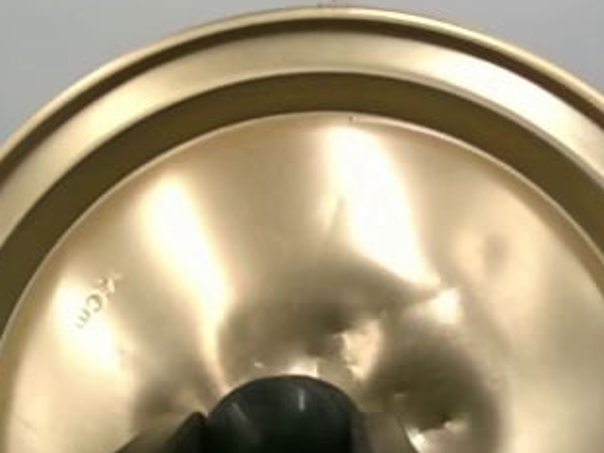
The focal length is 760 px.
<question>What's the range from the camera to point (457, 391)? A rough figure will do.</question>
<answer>14 cm</answer>
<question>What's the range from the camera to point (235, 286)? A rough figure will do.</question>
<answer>15 cm</answer>
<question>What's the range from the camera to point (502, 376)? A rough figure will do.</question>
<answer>14 cm</answer>
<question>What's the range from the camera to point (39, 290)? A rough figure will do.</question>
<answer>16 cm</answer>
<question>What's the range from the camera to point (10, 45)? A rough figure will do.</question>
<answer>46 cm</answer>
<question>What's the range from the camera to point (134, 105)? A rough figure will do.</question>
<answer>16 cm</answer>
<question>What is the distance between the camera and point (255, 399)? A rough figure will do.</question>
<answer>12 cm</answer>
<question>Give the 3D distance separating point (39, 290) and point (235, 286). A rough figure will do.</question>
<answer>4 cm</answer>
